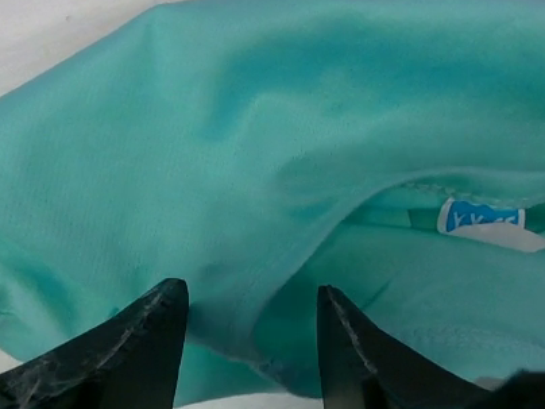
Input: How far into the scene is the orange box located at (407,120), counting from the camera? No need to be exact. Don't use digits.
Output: Can't see any orange box
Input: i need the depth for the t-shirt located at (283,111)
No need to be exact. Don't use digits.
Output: One hundred sixty-nine millimetres
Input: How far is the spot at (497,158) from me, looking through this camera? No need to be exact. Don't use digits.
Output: One hundred sixty-five millimetres
